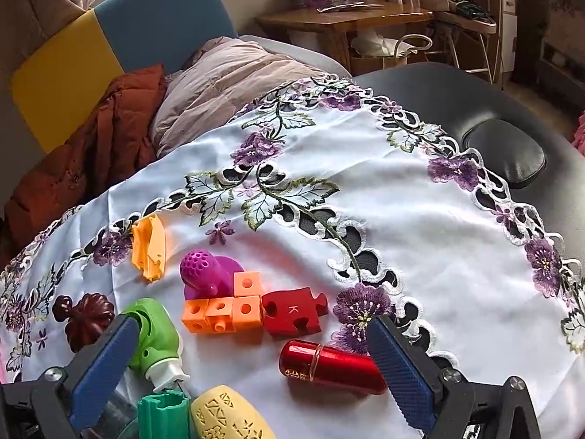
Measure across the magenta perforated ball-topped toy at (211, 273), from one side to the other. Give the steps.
Actual span ≈ 3.5 cm
Edge pixels: (210, 253), (213, 297)
Apparent span = sqrt((213 - 210)^2 + (297 - 253)^2) = 44 px
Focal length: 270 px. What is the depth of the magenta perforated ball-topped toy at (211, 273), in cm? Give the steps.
Depth = focal length * actual span / apparent span = 270 * 3.5 / 44 = 21.5 cm
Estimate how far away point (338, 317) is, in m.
0.183
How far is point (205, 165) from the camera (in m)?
0.331
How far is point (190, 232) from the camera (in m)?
0.275
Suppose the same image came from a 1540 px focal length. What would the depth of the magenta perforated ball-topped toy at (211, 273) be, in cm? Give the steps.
Depth = focal length * actual span / apparent span = 1540 * 3.5 / 44 = 122.5 cm
